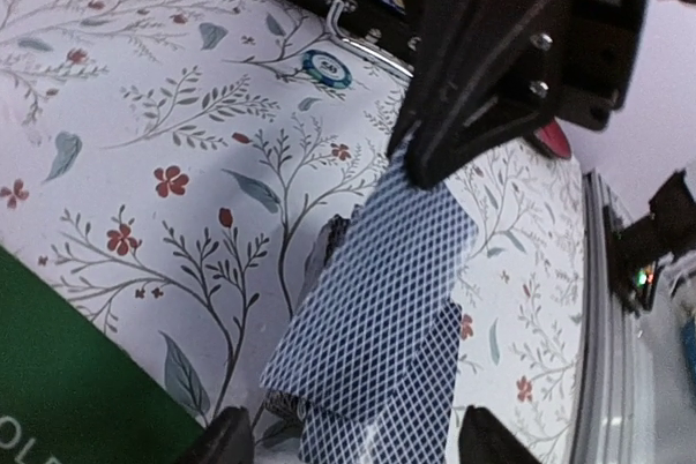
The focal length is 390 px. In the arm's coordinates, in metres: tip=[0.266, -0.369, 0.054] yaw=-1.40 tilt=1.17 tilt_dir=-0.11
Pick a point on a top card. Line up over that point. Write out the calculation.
Top card: at (386, 302)
Where the gripper would land: (313, 434)
Error right in the picture: about 0.007 m
Error up in the picture: about 0.036 m
Picture right, in the arm's axes = (cos(yaw), sin(yaw)) = (cos(-1.40), sin(-1.40)) = (0.170, -0.985)
Picture up, in the arm's axes = (-sin(yaw), cos(yaw)) = (0.985, 0.170)
Move = error right * picture right + error up * picture up = 0.007 * (0.170, -0.985) + 0.036 * (0.985, 0.170) = (0.037, -0.001) m
Goal = tip + move = (0.266, -0.369) + (0.037, -0.001) = (0.303, -0.370) m
Length of the move = sqrt(0.037^2 + (-0.001)^2) = 0.037 m
Already lined up (within 0.02 m)? 0.037 >= 0.02, so no
